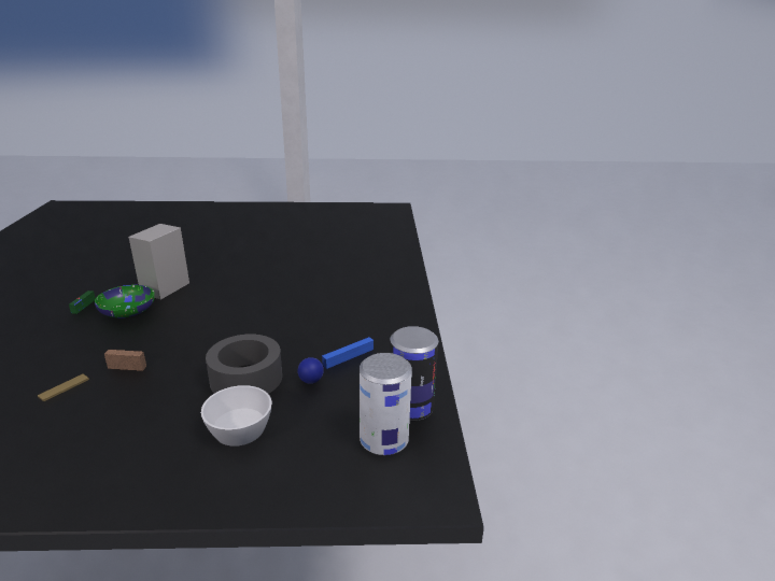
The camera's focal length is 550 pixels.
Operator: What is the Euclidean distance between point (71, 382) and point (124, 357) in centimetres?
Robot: 8.1
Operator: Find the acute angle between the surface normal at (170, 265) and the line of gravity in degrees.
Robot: 90
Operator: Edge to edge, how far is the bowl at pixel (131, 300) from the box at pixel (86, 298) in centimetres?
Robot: 3.3
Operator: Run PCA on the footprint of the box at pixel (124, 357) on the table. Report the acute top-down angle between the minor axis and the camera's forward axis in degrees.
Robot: 5
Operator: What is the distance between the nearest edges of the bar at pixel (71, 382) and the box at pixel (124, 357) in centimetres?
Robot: 3.3
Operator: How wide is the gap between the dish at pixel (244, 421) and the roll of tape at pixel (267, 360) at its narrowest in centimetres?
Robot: 1.6
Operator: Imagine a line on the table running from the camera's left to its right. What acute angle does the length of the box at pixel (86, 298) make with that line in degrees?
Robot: 81
